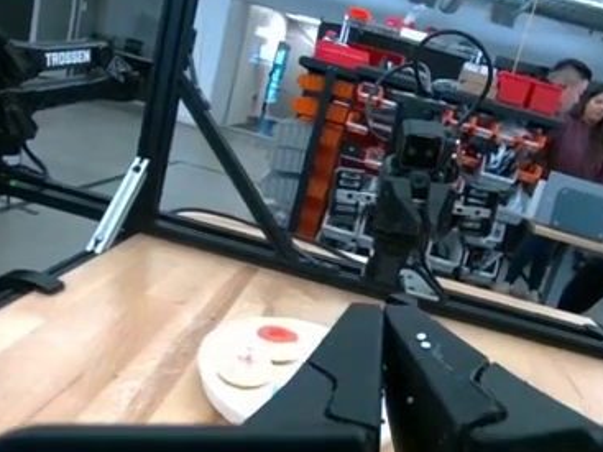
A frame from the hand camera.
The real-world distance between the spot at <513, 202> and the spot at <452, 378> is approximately 230.7cm.
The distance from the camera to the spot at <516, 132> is 213.4cm.
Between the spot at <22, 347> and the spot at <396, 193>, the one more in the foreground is the spot at <22, 347>.
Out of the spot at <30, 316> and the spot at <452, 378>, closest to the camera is the spot at <452, 378>.
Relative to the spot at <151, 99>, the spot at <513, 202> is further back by 147.6cm.
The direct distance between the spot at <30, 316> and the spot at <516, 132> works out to 204.8cm.
